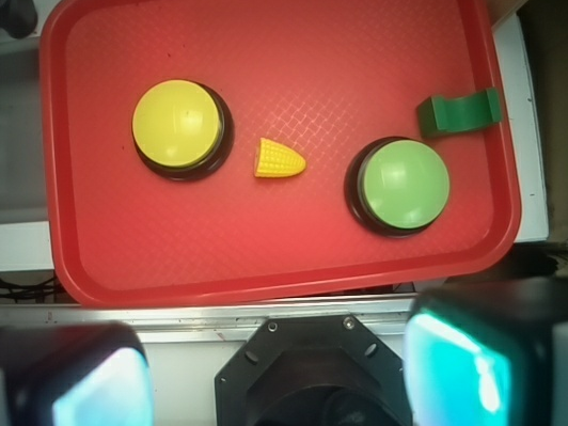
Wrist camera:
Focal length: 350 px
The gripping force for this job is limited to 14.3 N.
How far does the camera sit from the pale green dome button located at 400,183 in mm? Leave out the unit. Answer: 274
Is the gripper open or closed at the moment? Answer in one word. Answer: Open
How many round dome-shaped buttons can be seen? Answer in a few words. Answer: Two buttons
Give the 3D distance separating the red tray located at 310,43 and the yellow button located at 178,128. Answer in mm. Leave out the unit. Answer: 140
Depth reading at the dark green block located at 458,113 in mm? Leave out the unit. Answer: 291
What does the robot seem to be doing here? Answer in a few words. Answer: Handling objects on a tray
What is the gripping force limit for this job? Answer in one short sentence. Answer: The gripping force limit is 14.3 N.
